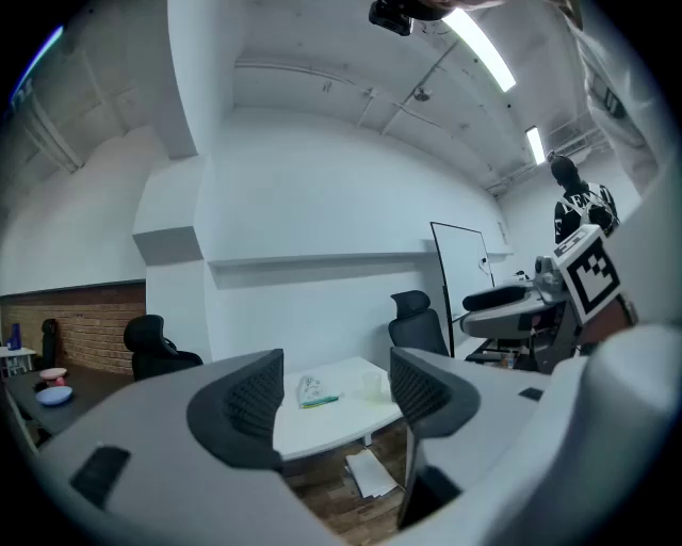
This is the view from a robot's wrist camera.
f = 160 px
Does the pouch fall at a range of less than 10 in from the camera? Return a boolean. False
